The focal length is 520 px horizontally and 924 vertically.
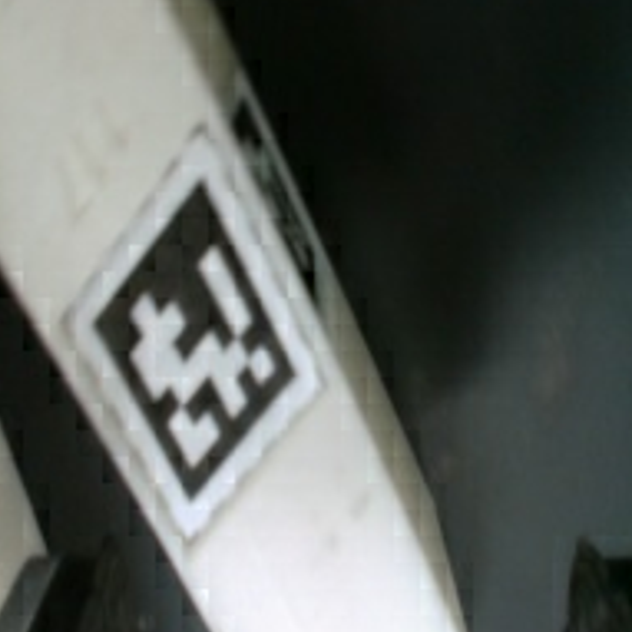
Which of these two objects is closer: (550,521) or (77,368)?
(77,368)

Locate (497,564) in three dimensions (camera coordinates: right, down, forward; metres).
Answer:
(0.040, 0.031, 0.115)

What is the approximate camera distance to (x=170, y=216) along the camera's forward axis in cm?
6.8

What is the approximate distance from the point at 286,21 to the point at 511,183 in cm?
4.5

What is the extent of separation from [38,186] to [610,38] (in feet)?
0.309

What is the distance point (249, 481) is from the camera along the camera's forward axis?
0.076m

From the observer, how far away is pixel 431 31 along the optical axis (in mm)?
93

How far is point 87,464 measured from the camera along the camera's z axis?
108 millimetres

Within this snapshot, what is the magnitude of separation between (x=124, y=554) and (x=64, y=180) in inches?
2.35

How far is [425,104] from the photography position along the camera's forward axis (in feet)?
0.313

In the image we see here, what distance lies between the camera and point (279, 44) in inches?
3.66

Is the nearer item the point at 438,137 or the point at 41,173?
the point at 41,173

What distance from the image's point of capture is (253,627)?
3.17 inches

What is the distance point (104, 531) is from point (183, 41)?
7.1 centimetres

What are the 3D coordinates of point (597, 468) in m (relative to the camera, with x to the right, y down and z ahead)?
(0.059, 0.018, 0.110)

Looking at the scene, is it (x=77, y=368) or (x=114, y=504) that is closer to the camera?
(x=77, y=368)

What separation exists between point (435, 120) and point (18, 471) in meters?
0.092

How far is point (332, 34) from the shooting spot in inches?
3.66

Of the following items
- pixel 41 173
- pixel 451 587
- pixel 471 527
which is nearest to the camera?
pixel 41 173

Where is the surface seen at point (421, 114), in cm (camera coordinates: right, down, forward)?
(1.9, -2.1, 9.6)

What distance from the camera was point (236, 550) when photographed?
0.256 ft

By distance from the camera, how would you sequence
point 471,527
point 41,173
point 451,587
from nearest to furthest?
point 41,173
point 451,587
point 471,527
